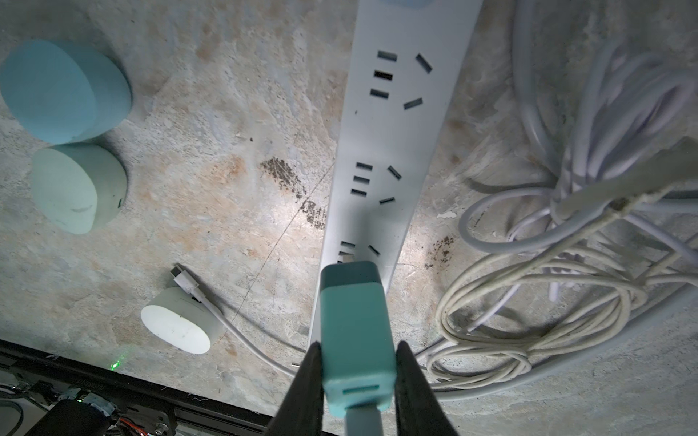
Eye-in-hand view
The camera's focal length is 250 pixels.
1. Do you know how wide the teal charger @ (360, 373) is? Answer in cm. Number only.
2.4
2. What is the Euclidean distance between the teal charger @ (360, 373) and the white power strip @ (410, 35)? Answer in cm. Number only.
11.1
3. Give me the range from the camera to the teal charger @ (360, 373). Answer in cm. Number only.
7.8
